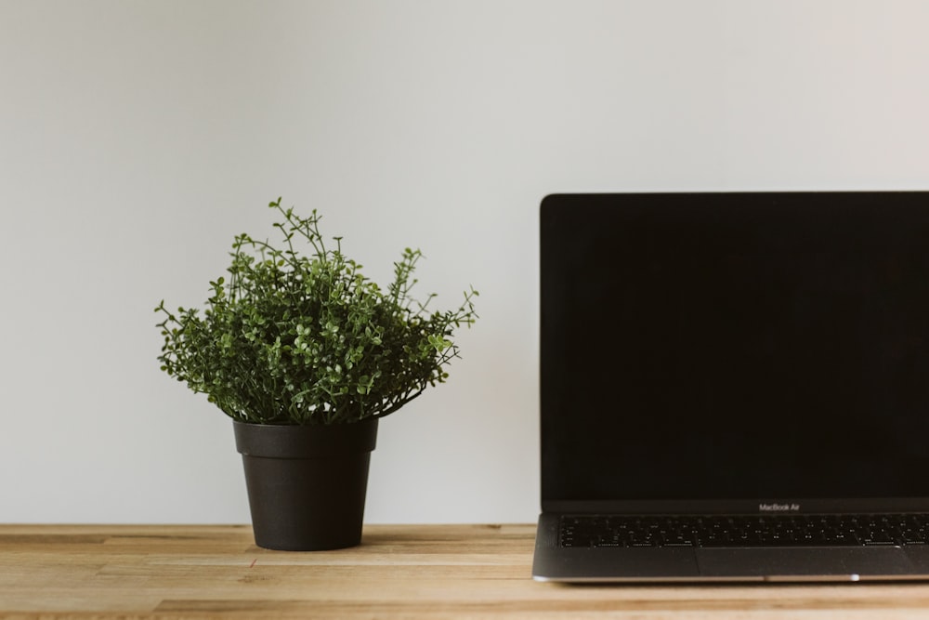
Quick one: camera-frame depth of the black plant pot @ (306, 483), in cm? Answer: 85.3
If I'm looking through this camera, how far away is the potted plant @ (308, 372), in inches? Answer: 33.4
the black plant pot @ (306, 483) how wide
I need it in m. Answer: 0.078
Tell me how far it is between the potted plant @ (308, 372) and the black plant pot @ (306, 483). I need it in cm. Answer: 6.9
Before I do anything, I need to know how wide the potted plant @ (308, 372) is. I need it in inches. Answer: 8.2
